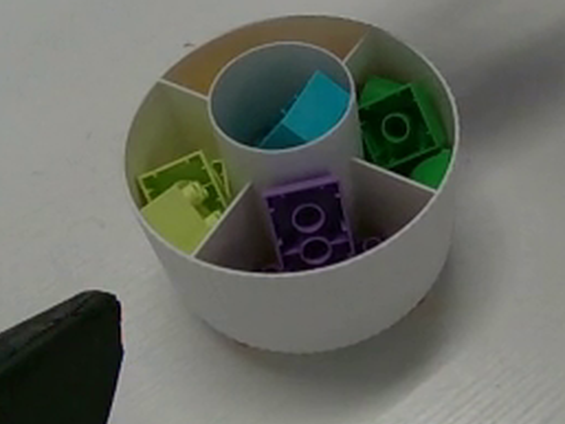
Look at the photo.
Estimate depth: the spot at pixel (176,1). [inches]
Roughly 23.3 inches.
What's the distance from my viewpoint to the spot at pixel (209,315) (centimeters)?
Roughly 39.1 centimeters.
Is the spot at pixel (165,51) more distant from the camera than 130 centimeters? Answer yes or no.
No.
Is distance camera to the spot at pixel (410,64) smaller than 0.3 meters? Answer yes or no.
No.
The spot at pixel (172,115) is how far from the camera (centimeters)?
Roughly 42.1 centimeters.
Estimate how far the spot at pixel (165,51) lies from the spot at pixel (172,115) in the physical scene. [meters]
Roughly 0.156 meters.
